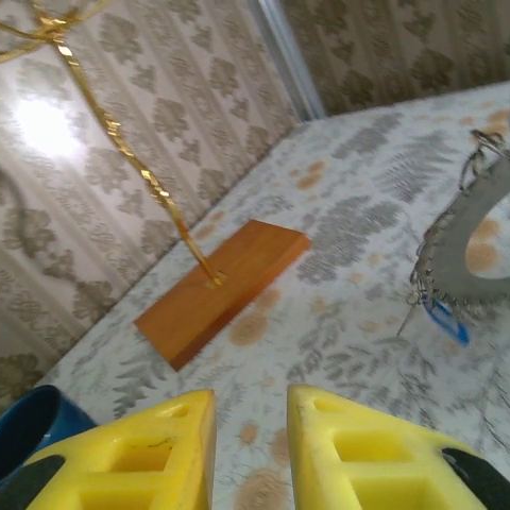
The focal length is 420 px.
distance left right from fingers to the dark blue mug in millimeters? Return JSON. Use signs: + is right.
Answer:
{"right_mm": -188}
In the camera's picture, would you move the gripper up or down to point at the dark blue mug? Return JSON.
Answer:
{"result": "down"}
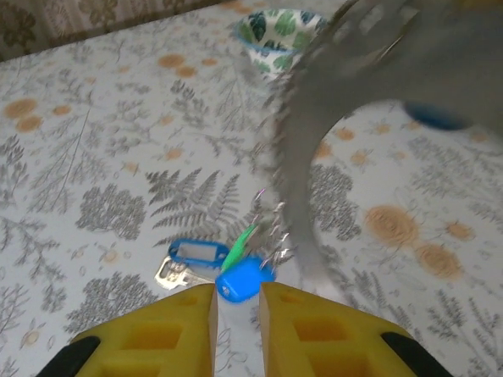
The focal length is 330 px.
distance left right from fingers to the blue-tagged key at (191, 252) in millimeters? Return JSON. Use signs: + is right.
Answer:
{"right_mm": -34}
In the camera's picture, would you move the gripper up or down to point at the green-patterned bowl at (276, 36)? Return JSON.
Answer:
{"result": "up"}
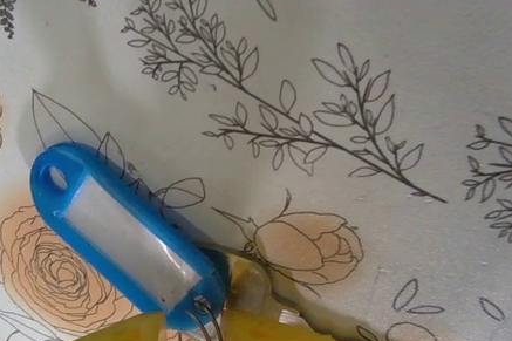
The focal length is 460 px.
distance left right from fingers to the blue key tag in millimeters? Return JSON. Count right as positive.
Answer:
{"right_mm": -17}
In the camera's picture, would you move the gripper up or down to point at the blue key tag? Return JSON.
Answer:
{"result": "up"}
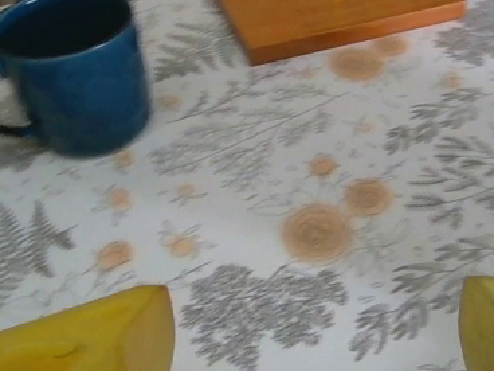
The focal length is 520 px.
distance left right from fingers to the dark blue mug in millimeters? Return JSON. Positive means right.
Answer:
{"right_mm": -142}
